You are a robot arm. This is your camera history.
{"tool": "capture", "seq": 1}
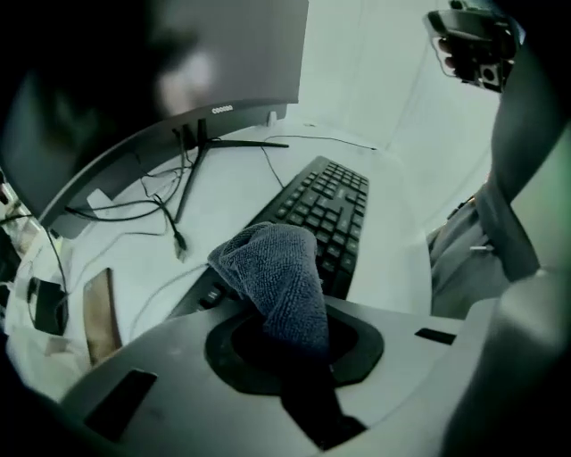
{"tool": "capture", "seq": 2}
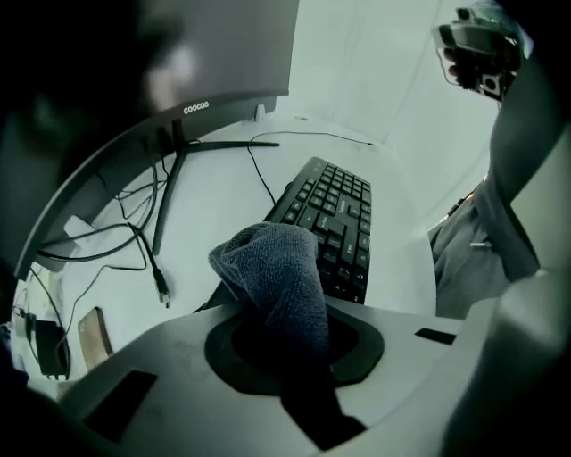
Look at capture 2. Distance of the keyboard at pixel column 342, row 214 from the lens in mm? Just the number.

180

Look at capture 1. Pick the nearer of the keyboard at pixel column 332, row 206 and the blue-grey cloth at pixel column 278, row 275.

blue-grey cloth

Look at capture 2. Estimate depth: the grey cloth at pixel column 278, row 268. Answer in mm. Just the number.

73

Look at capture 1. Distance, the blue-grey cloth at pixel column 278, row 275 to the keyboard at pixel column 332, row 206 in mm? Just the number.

150

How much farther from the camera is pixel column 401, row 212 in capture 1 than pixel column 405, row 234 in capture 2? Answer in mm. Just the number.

45

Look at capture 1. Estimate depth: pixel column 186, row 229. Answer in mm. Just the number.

159

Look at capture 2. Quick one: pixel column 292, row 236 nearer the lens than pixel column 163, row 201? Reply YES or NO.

YES.

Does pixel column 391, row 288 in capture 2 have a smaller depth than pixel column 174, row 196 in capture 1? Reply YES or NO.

YES.

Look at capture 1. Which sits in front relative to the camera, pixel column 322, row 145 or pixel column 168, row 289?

pixel column 168, row 289

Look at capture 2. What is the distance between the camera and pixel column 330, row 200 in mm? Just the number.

185

